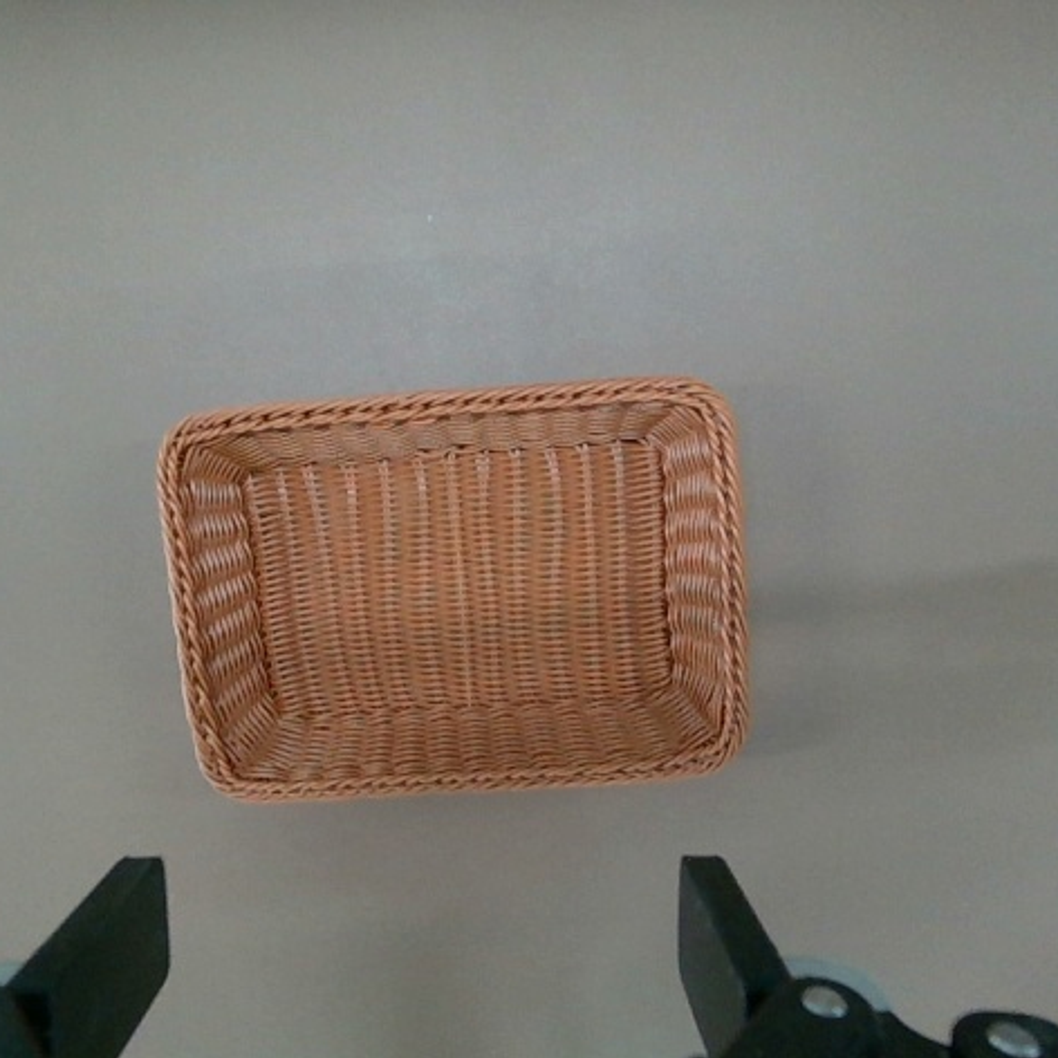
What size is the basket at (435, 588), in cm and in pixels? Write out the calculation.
Real span ≈ 34.1 cm
Edges: (174, 611), (740, 572)
Span in pixels = √((740 - 174)² + (611 - 572)²) = 567 px
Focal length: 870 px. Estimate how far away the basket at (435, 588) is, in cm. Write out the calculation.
Depth = focal length · real span / span in pixels = 870 · 34.1 / 567 = 52.3 cm
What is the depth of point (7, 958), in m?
0.619
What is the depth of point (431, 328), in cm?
55.7
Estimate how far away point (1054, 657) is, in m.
0.574
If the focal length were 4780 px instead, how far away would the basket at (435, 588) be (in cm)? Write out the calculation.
Depth = focal length · real span / span in pixels = 4780 · 34.1 / 567 = 287.5 cm
